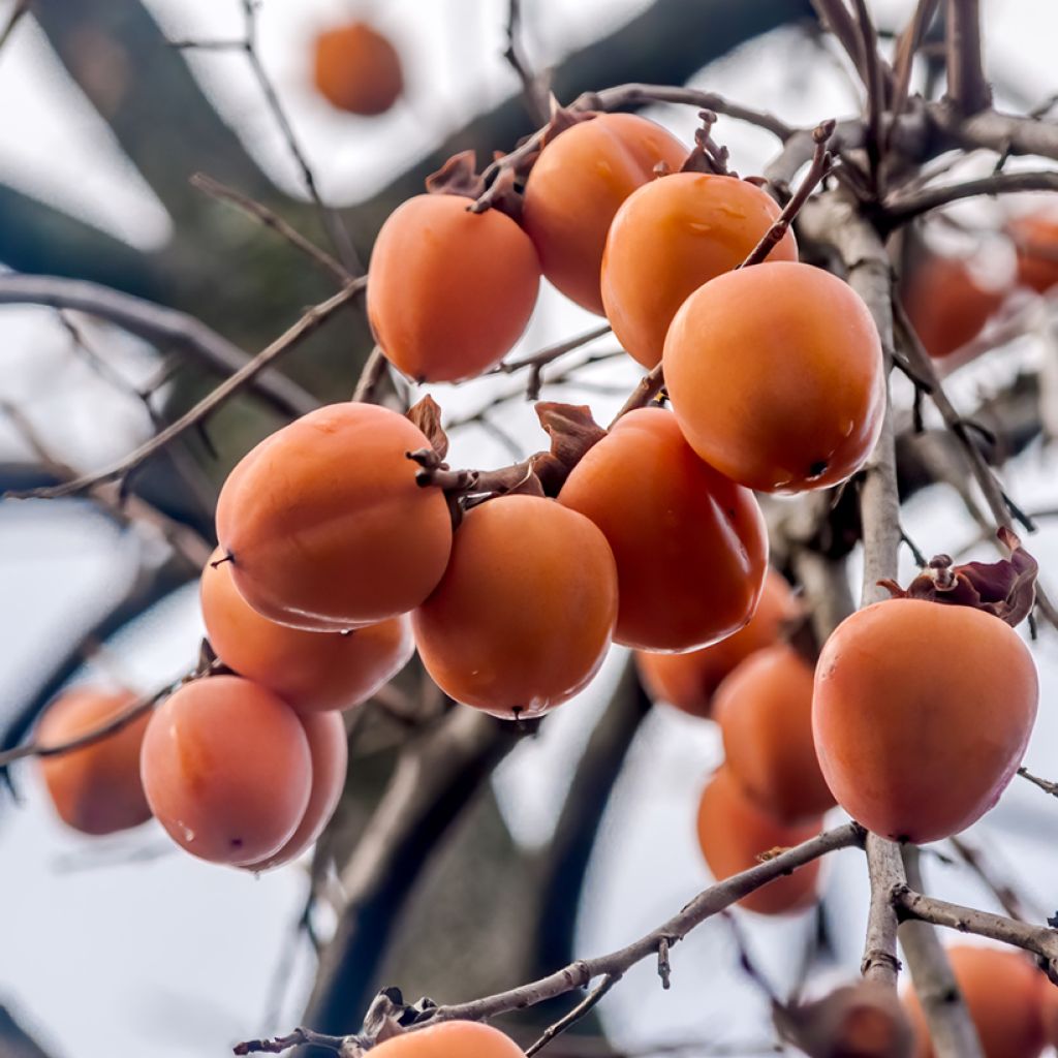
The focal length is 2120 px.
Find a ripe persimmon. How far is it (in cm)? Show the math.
Position in the image: (671, 534)
Endpoints: (618, 421), (719, 638)
Size in pixels = √((719 − 618)² + (638 − 421)²) = 239 px
Physical size ≈ 6.6 cm
Distance = focal length × physical size / size in pixels = 2120 × 6.6 / 239 = 58.5 cm
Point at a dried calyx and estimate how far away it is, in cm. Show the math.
Position in the image: (977, 582)
Endpoints: (882, 586), (1034, 580)
Size in pixels = √((1034 − 882)² + (586 − 580)²) = 152 px
Physical size ≈ 4.2 cm
Distance = focal length × physical size / size in pixels = 2120 × 4.2 / 152 = 58.6 cm
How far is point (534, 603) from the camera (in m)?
0.556
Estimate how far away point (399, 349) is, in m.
0.658
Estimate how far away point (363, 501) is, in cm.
55.9
